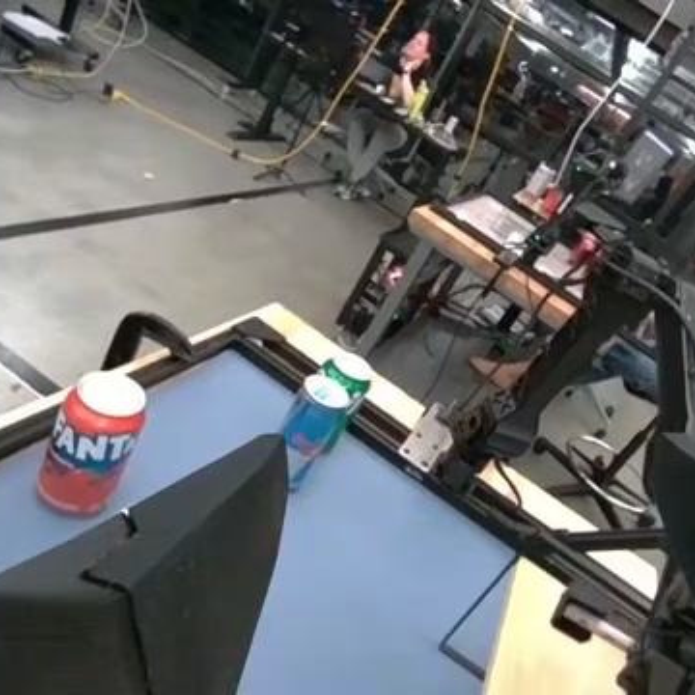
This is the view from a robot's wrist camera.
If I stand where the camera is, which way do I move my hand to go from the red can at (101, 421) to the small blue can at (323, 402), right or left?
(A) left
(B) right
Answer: (B) right
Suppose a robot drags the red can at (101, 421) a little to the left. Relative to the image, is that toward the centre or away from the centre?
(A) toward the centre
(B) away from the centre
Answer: (B) away from the centre
